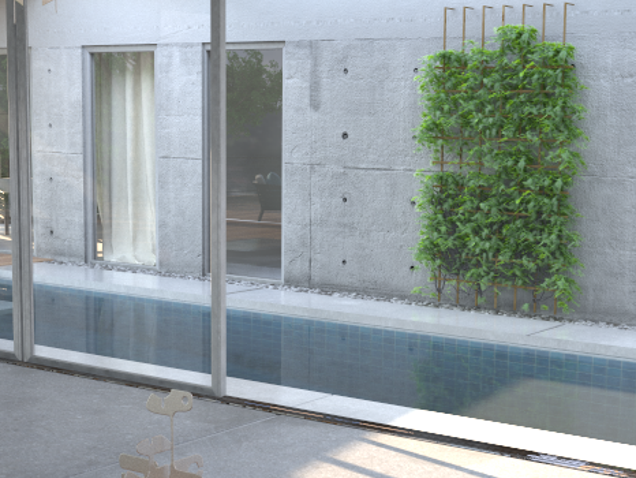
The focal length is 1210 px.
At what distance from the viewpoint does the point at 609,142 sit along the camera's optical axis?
33.5 feet

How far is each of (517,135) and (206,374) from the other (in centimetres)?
417

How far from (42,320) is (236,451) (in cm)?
267

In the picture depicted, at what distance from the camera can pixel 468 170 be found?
36.4 ft

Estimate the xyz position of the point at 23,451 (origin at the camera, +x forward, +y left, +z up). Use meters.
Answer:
(6.33, 1.50, -1.09)

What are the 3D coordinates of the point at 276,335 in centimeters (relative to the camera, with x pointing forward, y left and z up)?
(1008, 34, -80)

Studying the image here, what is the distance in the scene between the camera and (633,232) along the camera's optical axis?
33.2 feet

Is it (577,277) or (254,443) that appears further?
(577,277)

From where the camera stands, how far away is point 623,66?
33.1 ft

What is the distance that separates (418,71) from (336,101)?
0.99 m

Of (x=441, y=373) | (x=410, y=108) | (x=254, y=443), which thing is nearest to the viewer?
(x=254, y=443)

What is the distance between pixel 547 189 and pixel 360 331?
2035 millimetres

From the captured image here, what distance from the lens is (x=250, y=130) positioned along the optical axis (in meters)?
12.7

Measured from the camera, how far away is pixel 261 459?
6.16m

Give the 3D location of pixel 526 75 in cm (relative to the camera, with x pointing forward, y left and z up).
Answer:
(1048, -181, 142)

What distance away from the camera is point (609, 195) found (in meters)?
10.2

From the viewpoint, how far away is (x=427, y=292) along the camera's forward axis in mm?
11449

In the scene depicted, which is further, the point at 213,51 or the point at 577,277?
the point at 577,277

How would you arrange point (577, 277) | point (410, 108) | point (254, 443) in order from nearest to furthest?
point (254, 443), point (577, 277), point (410, 108)

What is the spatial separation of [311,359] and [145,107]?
240 cm

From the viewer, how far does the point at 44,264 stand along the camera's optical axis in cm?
842

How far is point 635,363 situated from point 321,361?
236cm

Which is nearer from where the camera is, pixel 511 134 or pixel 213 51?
pixel 213 51
